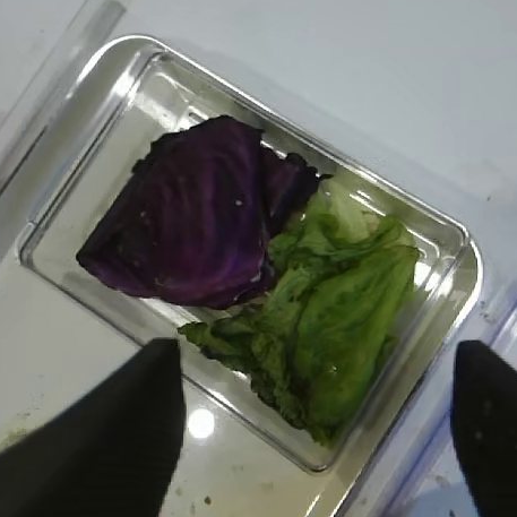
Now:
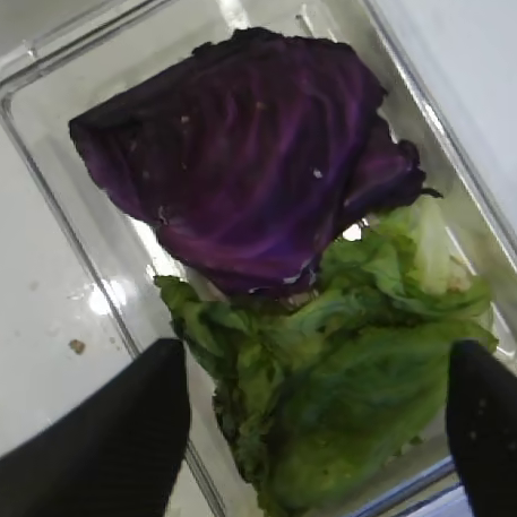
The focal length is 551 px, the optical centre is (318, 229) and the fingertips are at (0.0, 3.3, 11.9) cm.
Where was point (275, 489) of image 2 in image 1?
[313, 418]
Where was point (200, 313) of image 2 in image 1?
[211, 331]
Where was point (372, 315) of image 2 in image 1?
[322, 274]
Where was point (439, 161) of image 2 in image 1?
[318, 156]
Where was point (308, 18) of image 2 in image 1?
[197, 110]
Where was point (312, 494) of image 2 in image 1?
[339, 409]
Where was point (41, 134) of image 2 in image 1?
[62, 274]
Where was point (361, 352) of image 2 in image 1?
[322, 299]
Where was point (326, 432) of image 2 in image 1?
[329, 365]
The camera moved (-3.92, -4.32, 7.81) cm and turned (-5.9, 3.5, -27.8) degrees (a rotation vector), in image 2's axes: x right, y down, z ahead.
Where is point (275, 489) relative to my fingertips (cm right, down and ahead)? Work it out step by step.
Same point in image 1: (313, 418)
Lens distortion: small
With the camera's turn undone = (313, 418) rotated by (5.9, -3.5, 27.8) degrees = (209, 328)
Disparity in y = 328 − 489 = -161 px
Pixels from centre = 328 − 229 = 99 px
Depth = (focal length × move down − pixels from centre × move ahead) / disparity = (551 × (-4.32) − 99 × 7.81) / (-161) = (-2380.32 − 773.19) / (-161) = -3153.51 / (-161) = 19.6 cm
Right of the camera = (x − centre x) × depth / focal length = (275 − 318) × 19.6 / 551 = -1.5 cm
Down from the camera = (y − centre y) × depth / focal length = (489 − 229) × 19.6 / 551 = 9.2 cm
Offset = (right, down, depth) − fingertips = (-1.5, 9.2, 19.6) − (0.0, 3.3, 11.9) = (-1.5, 5.9, 7.7) cm
Is that point where the fingertips would close? no
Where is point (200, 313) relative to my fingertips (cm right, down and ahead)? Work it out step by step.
Same point in image 1: (211, 331)
Lens distortion: small
With the camera's turn undone = (211, 331) rotated by (5.9, -3.5, 27.8) degrees = (156, 207)
Disparity in y = 207 − 313 = -106 px
Pixels from centre = 207 − 229 = -22 px
Depth = (focal length × move down − pixels from centre × move ahead) / disparity = (551 × (-4.32) − (-22) × 7.81) / (-106) = (-2380.32 − (-171.82)) / (-106) = -2208.5 / (-106) = 20.8 cm
Right of the camera = (x − centre x) × depth / focal length = (200 − 318) × 20.8 / 551 = -4.5 cm
Down from the camera = (y − centre y) × depth / focal length = (313 − 229) × 20.8 / 551 = 3.2 cm
Offset = (right, down, depth) − fingertips = (-4.5, 3.2, 20.8) − (0.0, 3.3, 11.9) = (-4.5, -0.1, 8.9) cm
Is that point where the fingertips would close? no
